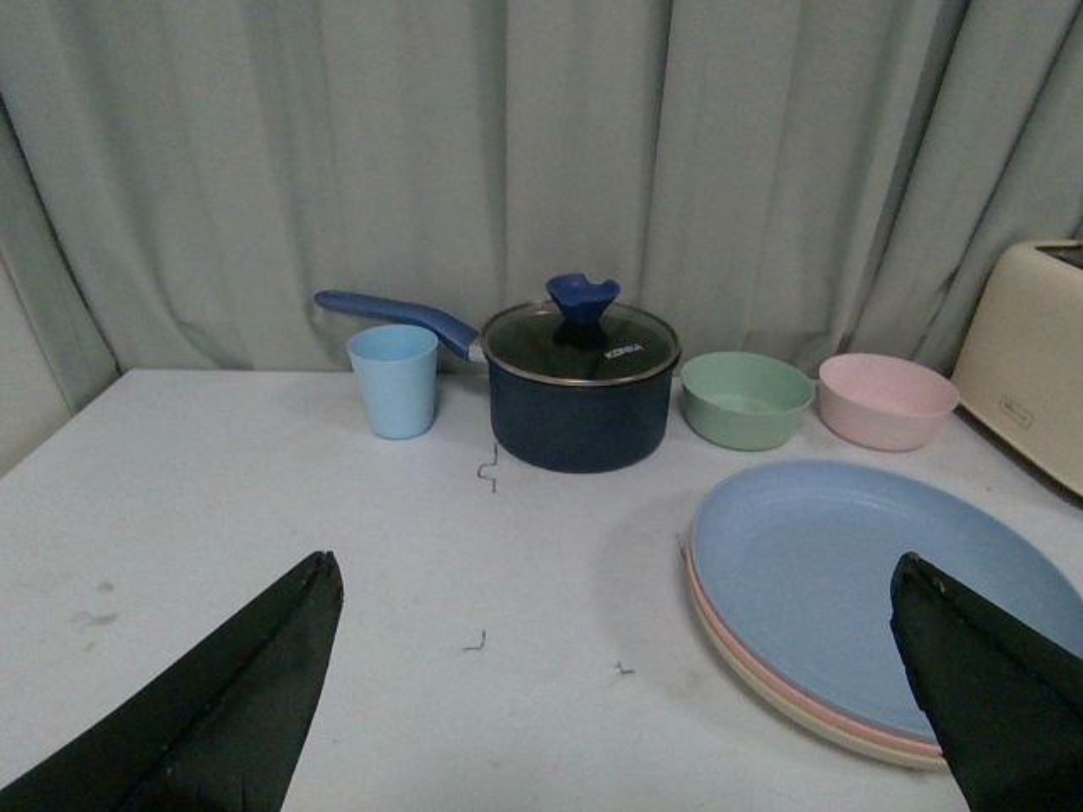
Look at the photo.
the light blue plastic cup max extent (inches): 4.0
the light blue plastic cup width (real) (inches): 2.4
proximity winner the cream toaster vs the light blue plate: light blue plate
distance camera to the light blue plastic cup (inches): 22.4
